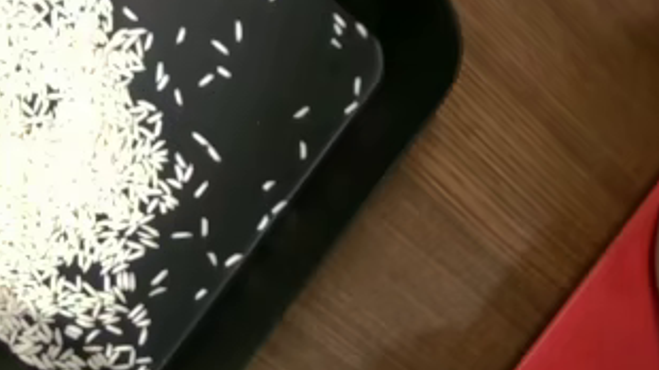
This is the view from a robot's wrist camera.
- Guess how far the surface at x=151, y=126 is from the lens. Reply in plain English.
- 0.231 metres from the camera.
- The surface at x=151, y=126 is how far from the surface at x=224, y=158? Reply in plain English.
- Looks like 0.027 metres.
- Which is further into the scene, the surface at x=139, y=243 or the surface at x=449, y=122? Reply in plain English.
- It's the surface at x=449, y=122.
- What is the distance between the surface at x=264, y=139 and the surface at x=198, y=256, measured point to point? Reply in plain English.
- It's about 0.047 metres.
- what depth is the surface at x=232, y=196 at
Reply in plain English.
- That's 0.241 metres.
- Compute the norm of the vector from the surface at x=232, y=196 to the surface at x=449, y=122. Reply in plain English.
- About 0.087 metres apart.
